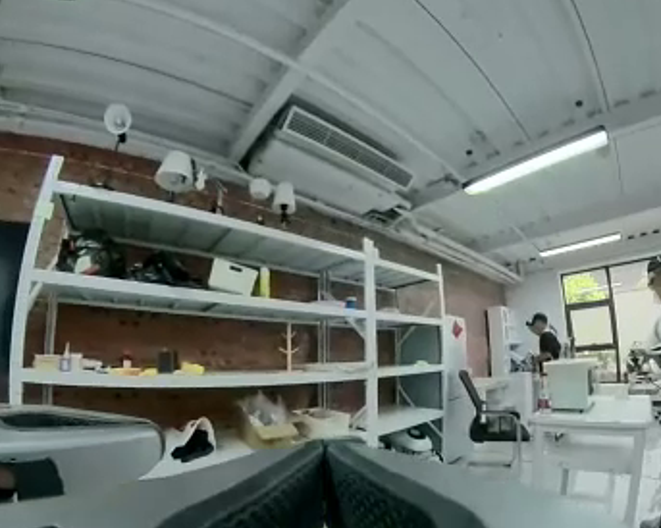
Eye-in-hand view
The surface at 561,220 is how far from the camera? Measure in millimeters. I'd say 3707 mm.
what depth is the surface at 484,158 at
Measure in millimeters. 2752 mm from the camera.
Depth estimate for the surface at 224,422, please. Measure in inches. It's about 77 in away.
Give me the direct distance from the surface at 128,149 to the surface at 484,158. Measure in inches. ~128 in
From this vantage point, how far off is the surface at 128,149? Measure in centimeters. The surface at 128,149 sits about 196 cm away.
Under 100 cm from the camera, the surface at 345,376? No.
